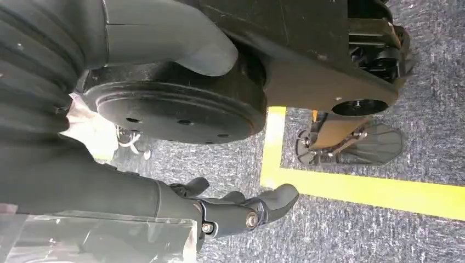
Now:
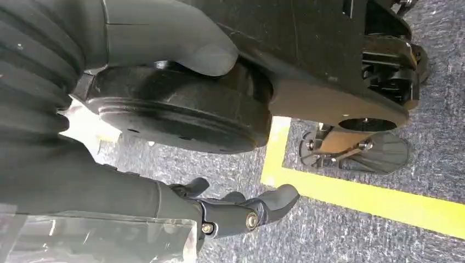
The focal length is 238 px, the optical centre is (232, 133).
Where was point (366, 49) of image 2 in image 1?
[351, 31]
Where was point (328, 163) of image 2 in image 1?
[325, 159]
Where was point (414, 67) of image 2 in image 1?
[398, 46]
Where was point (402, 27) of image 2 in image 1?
[383, 10]
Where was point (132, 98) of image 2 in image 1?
[130, 81]
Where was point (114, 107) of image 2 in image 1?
[112, 94]
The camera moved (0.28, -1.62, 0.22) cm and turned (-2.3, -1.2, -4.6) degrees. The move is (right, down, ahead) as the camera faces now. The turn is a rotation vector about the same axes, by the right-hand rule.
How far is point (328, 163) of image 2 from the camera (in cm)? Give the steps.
Same point in image 1: (325, 159)
Lens distortion: small
Corrected for the turn = (325, 159) rotated by (2.3, 1.2, 4.6) degrees = (328, 157)
Parallax in y = 157 - 163 = -6 px, too small to triangulate
Estimated depth ≈ 66.6 cm
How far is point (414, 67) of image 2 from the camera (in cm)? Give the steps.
Same point in image 1: (398, 46)
Lens distortion: small
Corrected for the turn = (398, 46) rotated by (2.3, 1.2, 4.6) degrees = (415, 48)
Parallax in y = 48 - 67 = -19 px
Pixels from centre = 48 - 133 = -85 px
Depth = (focal length * move down - pixels from centre * move ahead) / parallax = (238 * (-1.62) - (-85) * 0.22) / (-19) = (-385.56 - (-18.7)) / (-19) = -366.86 / (-19) = 19.3 cm
